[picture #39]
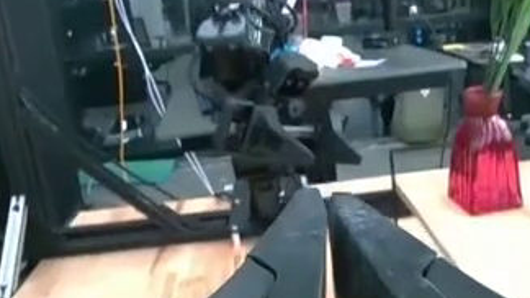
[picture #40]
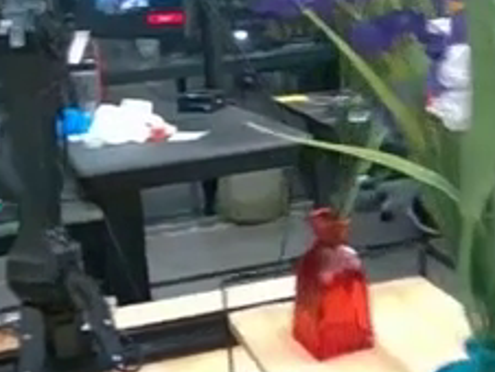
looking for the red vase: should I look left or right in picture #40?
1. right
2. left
1.
